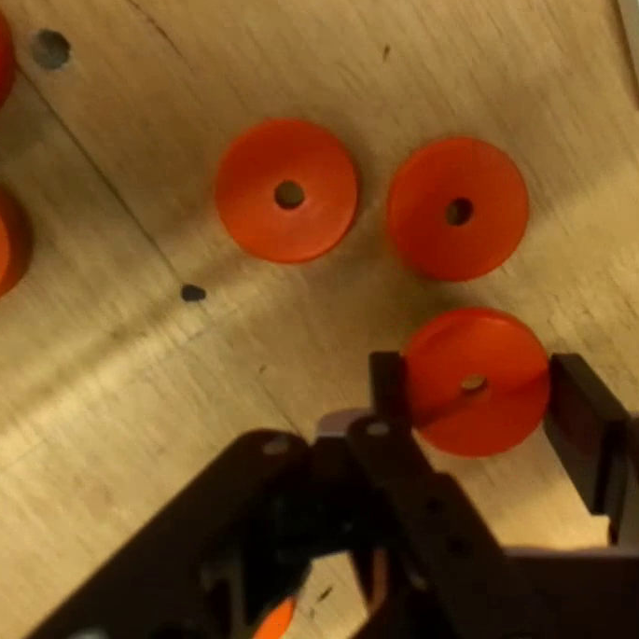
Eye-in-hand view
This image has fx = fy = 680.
If the robot kept only the right half of the image, would the loose red-orange disc located at (456,246) still be visible?
1. no
2. yes
2

To bring the twin located at (286,233) into the middle of the view after focusing on the loose red-orange disc located at (456,246), should I tell the operator to pan left or right?
1. right
2. left
2

